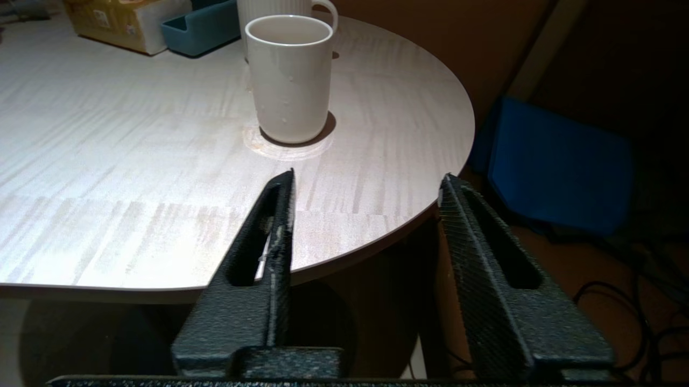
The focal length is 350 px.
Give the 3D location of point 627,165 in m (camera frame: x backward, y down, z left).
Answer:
(-0.668, -0.059, -0.549)

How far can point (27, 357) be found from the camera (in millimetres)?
817

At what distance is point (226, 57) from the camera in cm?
46.8

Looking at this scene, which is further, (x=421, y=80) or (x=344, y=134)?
(x=421, y=80)

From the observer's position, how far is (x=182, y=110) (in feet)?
1.209

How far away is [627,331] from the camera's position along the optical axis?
54.2 centimetres

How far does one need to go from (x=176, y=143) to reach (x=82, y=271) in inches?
5.71

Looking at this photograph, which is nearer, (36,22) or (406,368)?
(36,22)

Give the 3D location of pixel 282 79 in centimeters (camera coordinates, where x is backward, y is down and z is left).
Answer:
(-27.9, -9.5, 5.2)

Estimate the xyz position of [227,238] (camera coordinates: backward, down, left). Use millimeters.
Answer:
(-253, 32, 88)

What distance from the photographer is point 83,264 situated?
0.227 meters

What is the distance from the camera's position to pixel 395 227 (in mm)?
267

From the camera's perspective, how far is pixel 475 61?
715 millimetres

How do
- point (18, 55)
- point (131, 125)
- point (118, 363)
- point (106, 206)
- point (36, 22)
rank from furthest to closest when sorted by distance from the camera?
1. point (118, 363)
2. point (36, 22)
3. point (18, 55)
4. point (131, 125)
5. point (106, 206)

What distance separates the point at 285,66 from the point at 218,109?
13.9cm

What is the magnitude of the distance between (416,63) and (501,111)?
0.277 m

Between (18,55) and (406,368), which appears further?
(406,368)

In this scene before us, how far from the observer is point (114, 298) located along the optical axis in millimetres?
222

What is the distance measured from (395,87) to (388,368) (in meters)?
0.728

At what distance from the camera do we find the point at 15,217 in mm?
252

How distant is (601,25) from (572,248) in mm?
403

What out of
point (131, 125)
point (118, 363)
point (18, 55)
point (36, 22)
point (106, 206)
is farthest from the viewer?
point (118, 363)

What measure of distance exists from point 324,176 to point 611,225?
23.77 inches
